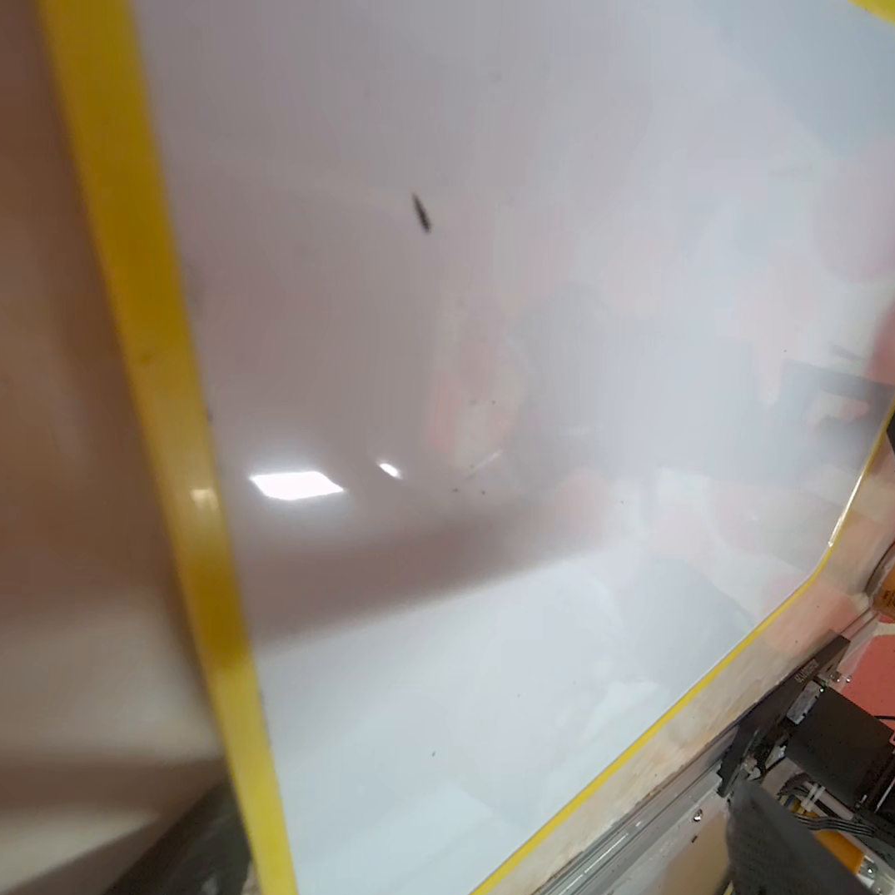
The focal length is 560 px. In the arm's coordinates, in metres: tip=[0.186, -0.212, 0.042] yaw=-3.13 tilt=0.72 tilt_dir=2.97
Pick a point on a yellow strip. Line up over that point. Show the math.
Yellow strip: at (93, 50)
Spot straight below the gripper: (405, 697)
Error right in the picture: about -0.021 m
Error up in the picture: about 0.097 m
Picture right, in the arm's axes = (cos(yaw), sin(yaw)) = (cos(-3.13), sin(-3.13)) = (-1.000, -0.012)
Picture up, in the arm's axes = (-sin(yaw), cos(yaw)) = (0.012, -1.000)
Move = error right * picture right + error up * picture up = -0.021 * (-1.000, -0.012) + 0.097 * (0.012, -1.000) = (0.022, -0.097) m
Goal = tip + move = (0.186, -0.212) + (0.022, -0.097) = (0.208, -0.309) m
Length of the move = sqrt(0.022^2 + (-0.097)^2) = 0.099 m
Lined up to begin with (within 0.02 m)? 0.099 >= 0.02, so no
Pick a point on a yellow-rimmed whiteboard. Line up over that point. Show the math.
Yellow-rimmed whiteboard: at (564, 247)
Spot straight below the gripper: (405, 697)
Error right in the picture: about 0.033 m
Error up in the picture: about 0.077 m
Picture right, in the arm's axes = (cos(yaw), sin(yaw)) = (cos(-3.13), sin(-3.13)) = (-1.000, -0.012)
Picture up, in the arm's axes = (-sin(yaw), cos(yaw)) = (0.012, -1.000)
Move = error right * picture right + error up * picture up = 0.033 * (-1.000, -0.012) + 0.077 * (0.012, -1.000) = (-0.032, -0.077) m
Goal = tip + move = (0.186, -0.212) + (-0.032, -0.077) = (0.154, -0.289) m
Length of the move = sqrt((-0.032)^2 + (-0.077)^2) = 0.083 m
Lined up to begin with (within 0.02 m)? 0.083 >= 0.02, so no
